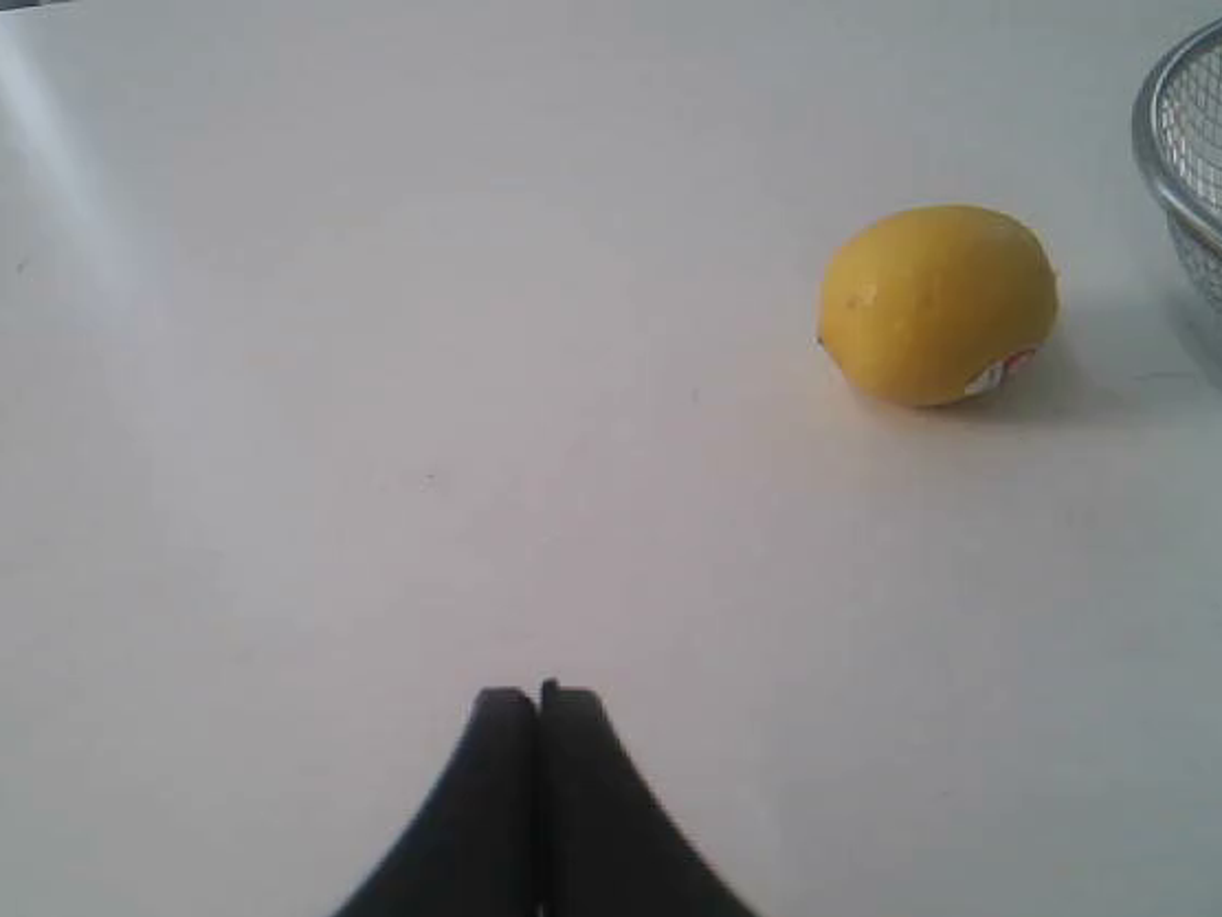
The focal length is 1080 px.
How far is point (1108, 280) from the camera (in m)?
0.35
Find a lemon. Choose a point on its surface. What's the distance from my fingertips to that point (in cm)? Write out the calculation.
Where the fingertips would meet: at (536, 768), depth ≈ 12.0 cm
Lemon: at (937, 302), depth ≈ 28.2 cm
Ahead = object depth − fingertip depth = 28.2 − 12.0 = 16.2 cm
Right of the fingertips ≈ 10.6 cm
Down from the fingertips ≈ -7.8 cm
Straight-line distance = √(ahead² + right² + down²) = √(16.2² + 10.6² + (-7.8)²) = 20.9 cm
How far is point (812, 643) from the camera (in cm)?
26.4
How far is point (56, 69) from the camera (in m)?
0.60
